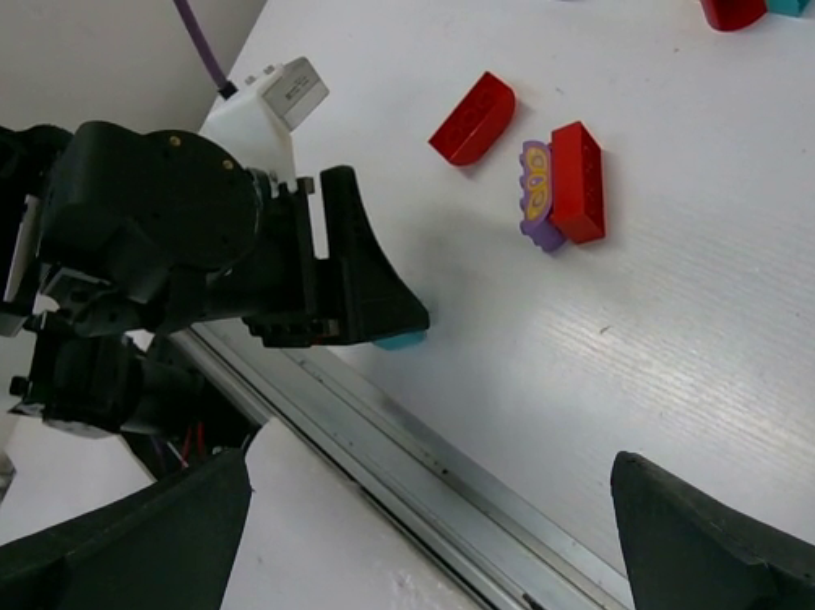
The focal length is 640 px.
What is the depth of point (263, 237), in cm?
31.7
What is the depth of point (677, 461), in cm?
32.7
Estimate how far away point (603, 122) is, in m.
0.40
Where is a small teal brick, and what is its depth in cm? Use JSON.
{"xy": [400, 341], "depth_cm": 44.1}
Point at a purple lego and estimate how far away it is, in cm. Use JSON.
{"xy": [538, 179], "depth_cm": 37.9}
